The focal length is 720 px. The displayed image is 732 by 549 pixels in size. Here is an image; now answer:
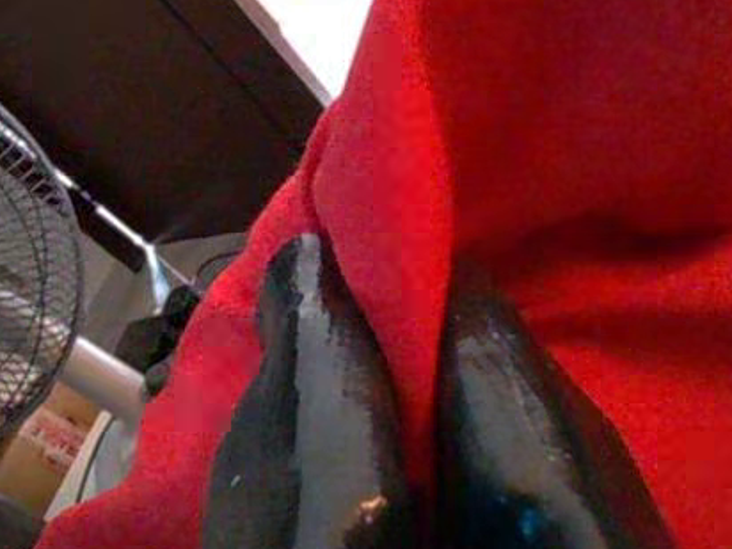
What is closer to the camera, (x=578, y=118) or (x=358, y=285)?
(x=358, y=285)

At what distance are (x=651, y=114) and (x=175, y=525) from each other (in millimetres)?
79

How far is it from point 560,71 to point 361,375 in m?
0.046

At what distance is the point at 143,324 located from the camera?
76.5 cm

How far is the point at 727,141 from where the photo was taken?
0.317 feet

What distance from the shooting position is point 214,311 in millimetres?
116

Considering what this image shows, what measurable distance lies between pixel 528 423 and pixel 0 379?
0.546 m

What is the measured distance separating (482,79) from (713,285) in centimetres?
4.4

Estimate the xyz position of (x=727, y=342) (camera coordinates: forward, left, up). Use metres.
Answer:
(0.096, -0.046, -0.009)

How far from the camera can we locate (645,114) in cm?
9.2

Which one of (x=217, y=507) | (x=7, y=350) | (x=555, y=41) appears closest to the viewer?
(x=217, y=507)

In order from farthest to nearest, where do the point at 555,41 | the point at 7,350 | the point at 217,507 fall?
the point at 7,350 → the point at 555,41 → the point at 217,507

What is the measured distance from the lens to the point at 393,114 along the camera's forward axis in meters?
0.072

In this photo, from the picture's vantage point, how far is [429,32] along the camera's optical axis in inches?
2.93

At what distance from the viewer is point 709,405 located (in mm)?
92

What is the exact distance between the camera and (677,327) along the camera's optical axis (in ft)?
0.320

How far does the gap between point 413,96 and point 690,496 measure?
0.180ft

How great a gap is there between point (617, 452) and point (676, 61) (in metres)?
0.050

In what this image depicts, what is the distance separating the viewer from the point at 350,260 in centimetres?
7.1

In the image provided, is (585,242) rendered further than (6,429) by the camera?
No

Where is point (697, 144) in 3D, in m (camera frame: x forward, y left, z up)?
(0.096, -0.043, 0.017)

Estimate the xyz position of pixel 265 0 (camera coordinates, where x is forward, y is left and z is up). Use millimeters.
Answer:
(1170, 167, 450)

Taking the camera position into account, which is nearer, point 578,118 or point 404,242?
point 404,242
